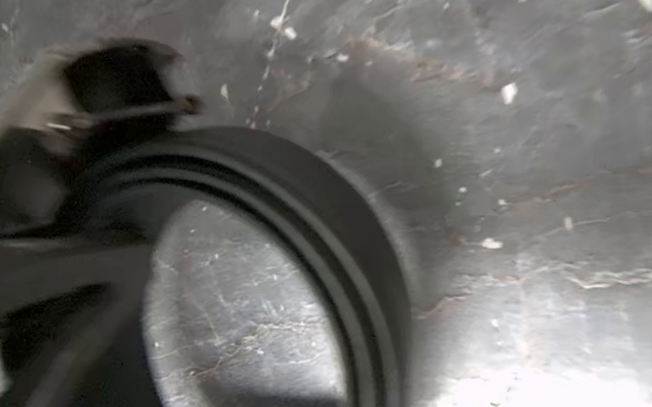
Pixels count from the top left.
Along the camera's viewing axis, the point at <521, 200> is 0.182 metres out.
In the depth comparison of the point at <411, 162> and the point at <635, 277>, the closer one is the point at <635, 277>.
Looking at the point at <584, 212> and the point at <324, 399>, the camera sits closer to the point at <584, 212>.
